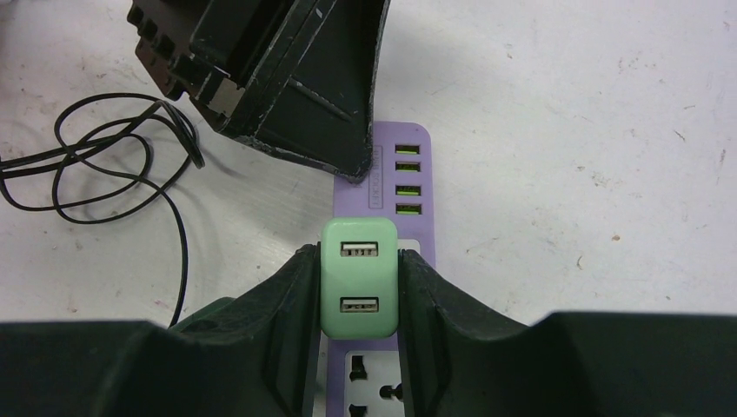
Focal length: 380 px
- If they were matching objects, which would take up fewer pixels in this wrist-camera shot, the purple power strip or the plug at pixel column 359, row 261?
- the purple power strip
- If the rule is 'grab the purple power strip unless it is farther from the camera than the plug', should the purple power strip be grabbed?
- no
